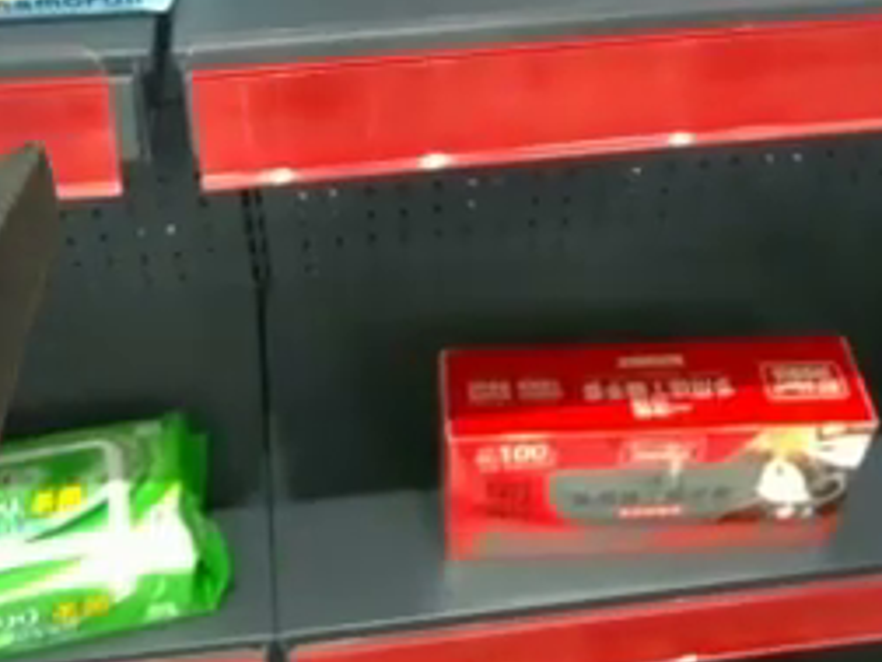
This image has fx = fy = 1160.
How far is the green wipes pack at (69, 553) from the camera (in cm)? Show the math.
Actual span ≈ 11.7 cm
Edge pixels: (44, 439), (88, 634)
Span in pixels = √((88 - 44)² + (634 - 439)²) = 200 px
Distance = focal length × actual span / span in pixels = 1160 × 11.7 / 200 = 67.9 cm
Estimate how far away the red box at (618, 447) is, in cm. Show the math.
Actual span ≈ 23.6 cm
Edge pixels: (447, 454), (870, 439)
Span in pixels = √((870 - 447)² + (454 - 439)²) = 423 px
Distance = focal length × actual span / span in pixels = 1160 × 23.6 / 423 = 64.7 cm
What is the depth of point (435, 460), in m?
0.773
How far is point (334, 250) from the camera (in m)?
0.898
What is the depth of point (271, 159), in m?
0.391
